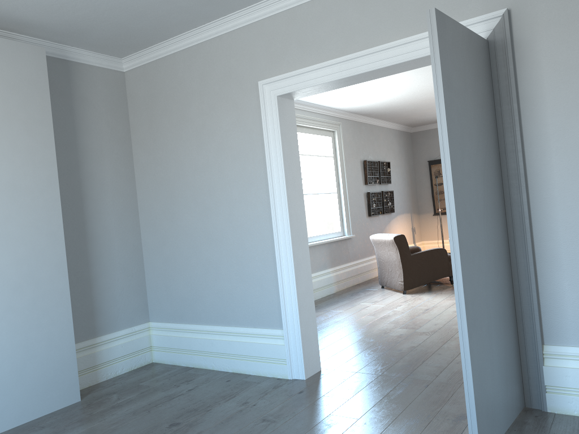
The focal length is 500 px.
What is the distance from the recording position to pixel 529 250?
2.72 m

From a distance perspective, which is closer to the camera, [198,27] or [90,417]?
[90,417]

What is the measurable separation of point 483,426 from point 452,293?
4224 millimetres

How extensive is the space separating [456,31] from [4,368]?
11.0ft

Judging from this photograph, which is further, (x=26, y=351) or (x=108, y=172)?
(x=108, y=172)

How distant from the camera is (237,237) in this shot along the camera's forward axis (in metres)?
3.93

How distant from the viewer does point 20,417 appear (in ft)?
10.9

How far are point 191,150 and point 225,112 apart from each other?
471mm

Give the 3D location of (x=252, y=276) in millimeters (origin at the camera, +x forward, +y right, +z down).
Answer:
(3873, -286, 486)

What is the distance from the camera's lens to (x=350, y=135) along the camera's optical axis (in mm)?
8230

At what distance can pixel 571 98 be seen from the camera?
8.54 feet

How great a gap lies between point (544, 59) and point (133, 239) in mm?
3485

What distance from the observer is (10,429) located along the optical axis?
325cm

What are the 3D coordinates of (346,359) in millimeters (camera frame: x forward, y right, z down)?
(4028, 461, 1168)

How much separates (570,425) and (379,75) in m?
2.30

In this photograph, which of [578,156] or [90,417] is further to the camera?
[90,417]

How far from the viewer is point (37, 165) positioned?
3.55 meters

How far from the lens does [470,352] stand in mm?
2253

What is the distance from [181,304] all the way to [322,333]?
1450 mm

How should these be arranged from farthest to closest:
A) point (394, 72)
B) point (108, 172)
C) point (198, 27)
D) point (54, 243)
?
point (108, 172) → point (198, 27) → point (54, 243) → point (394, 72)

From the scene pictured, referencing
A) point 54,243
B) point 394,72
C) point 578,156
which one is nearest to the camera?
point 578,156

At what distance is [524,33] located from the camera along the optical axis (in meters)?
2.71

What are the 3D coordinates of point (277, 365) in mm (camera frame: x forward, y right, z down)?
(3729, -86, 1132)
